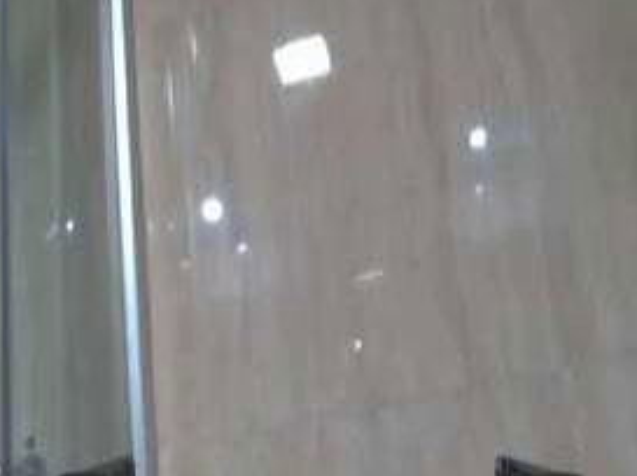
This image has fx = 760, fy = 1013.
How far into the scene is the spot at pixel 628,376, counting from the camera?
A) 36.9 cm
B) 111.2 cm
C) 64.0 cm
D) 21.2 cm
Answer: B)
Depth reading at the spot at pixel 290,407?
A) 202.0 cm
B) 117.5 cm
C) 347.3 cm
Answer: B)
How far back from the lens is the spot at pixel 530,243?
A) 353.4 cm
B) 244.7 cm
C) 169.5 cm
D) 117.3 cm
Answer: D)
